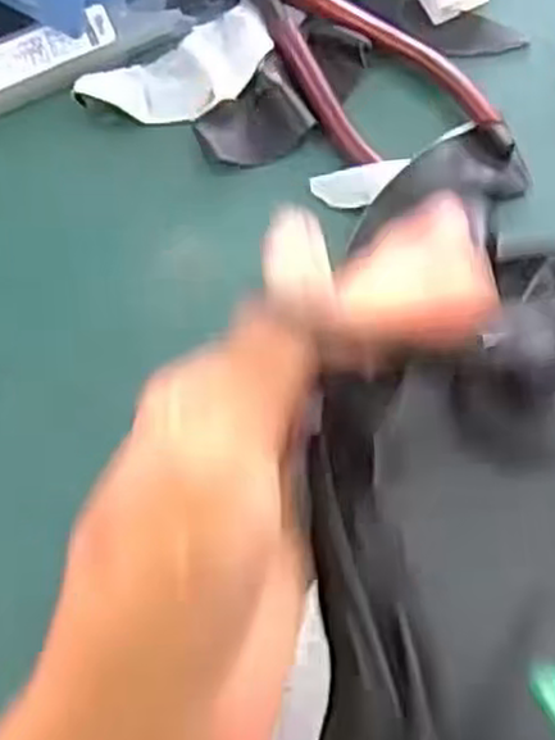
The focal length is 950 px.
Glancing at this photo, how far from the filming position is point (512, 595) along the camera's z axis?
0.260 metres

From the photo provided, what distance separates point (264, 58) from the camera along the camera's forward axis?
350 millimetres

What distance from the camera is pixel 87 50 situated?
0.360 metres

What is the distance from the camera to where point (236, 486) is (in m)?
0.197

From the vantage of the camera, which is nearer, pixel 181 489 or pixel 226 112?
pixel 181 489

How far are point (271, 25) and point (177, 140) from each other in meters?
0.057

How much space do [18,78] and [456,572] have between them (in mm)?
241

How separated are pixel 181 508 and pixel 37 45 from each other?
0.234m

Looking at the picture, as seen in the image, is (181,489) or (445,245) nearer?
(181,489)

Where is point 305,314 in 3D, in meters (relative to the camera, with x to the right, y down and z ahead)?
(0.006, -0.012, 0.207)

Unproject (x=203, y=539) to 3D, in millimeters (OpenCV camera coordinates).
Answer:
(-14, 33, 196)

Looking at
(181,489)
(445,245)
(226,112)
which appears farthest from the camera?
(226,112)

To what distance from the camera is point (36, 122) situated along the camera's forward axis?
0.363m

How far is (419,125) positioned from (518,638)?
18.7 centimetres

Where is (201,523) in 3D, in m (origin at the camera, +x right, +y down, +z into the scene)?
(-0.015, 0.030, 0.196)

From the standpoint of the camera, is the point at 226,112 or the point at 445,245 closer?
the point at 445,245

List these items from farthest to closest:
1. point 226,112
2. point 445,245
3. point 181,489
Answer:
point 226,112 > point 445,245 > point 181,489

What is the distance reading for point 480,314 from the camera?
0.686ft

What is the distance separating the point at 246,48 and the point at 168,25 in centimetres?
3.3

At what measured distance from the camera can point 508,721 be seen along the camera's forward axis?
253 mm

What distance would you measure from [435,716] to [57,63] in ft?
0.862

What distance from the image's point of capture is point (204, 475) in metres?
0.196

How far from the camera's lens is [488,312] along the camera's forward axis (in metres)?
0.209
